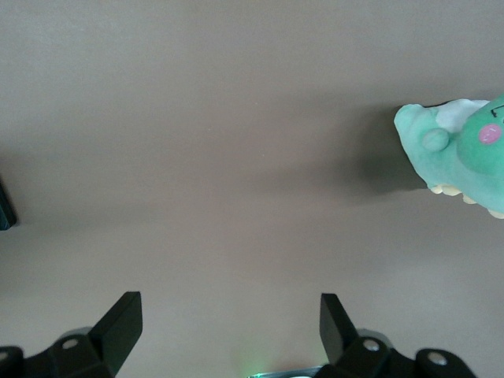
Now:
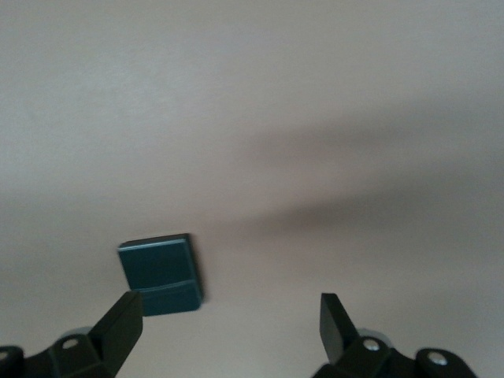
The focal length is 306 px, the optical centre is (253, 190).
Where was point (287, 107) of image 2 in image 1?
[57, 80]
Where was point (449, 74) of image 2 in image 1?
[176, 67]
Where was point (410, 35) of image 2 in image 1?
[143, 34]
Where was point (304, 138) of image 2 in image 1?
[74, 105]
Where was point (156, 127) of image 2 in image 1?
out of view
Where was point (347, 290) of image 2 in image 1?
[126, 220]
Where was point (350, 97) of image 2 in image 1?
[105, 77]
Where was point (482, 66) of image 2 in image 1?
[199, 64]
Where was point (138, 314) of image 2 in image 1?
on the gripper
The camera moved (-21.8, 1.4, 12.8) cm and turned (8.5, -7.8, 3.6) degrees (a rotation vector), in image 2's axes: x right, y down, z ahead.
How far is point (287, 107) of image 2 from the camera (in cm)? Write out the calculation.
Match in image 1: (57, 80)
Lens distortion: small
Without the rotation = (57, 80) rotated by (-8.5, 7.8, -3.6) degrees = (113, 145)
Parallax in x = 113 - 287 = -174 px
Pixels from centre = 113 - 253 = -140 px
Depth = (focal length · move right - pixels from centre · move ahead) / parallax = (306 · (-21.8) - (-140) · 12.8) / (-174) = (-6670.8 - (-1792)) / (-174) = -4878.8 / (-174) = 28.0 cm
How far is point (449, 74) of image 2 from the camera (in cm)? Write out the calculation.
Match in image 1: (176, 67)
Lens distortion: small
Without the rotation = (176, 67) rotated by (-8.5, 7.8, -3.6) degrees = (216, 123)
Parallax in x = 216 - 449 = -233 px
Pixels from centre = 216 - 253 = -37 px
Depth = (focal length · move right - pixels from centre · move ahead) / parallax = (306 · (-21.8) - (-37) · 12.8) / (-233) = (-6670.8 - (-473.6)) / (-233) = -6197.2 / (-233) = 26.6 cm
